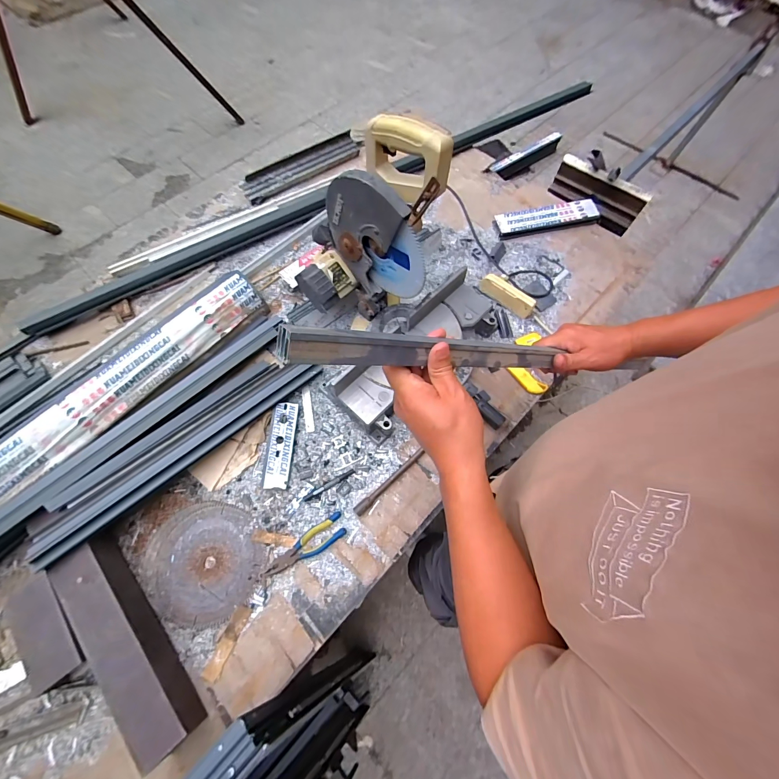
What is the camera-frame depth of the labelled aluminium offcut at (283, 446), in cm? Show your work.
Edges: (286, 402), (274, 488)
Real size across the view: about 21.2 cm
Size in the image = sqrt((286 - 274)^2 + (488 - 402)^2) = 87 px
Focal length: about 350 px
Depth = focal length * real size / size in the image = 350 * 21.2 / 87 = 85.3 cm
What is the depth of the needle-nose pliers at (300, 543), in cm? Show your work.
Edges: (265, 570), (340, 518)
Real size across the view: about 20.0 cm
Size in the image = sqrt((340 - 265)^2 + (570 - 518)^2) = 91 px
Depth = focal length * real size / size in the image = 350 * 20.0 / 91 = 76.9 cm
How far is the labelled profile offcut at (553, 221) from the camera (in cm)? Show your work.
Edges: (495, 227), (598, 208)
Real size across the view: about 34.0 cm
Size in the image = sqrt((598 - 495)^2 + (227 - 208)^2) = 105 px
Depth = focal length * real size / size in the image = 350 * 34.0 / 105 = 113.3 cm
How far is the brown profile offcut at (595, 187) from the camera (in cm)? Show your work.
Edges: (557, 169), (637, 217)
Real size across the view: about 31.6 cm
Size in the image = sqrt((637 - 557)^2 + (217 - 169)^2) = 93 px
Depth = focal length * real size / size in the image = 350 * 31.6 / 93 = 118.9 cm
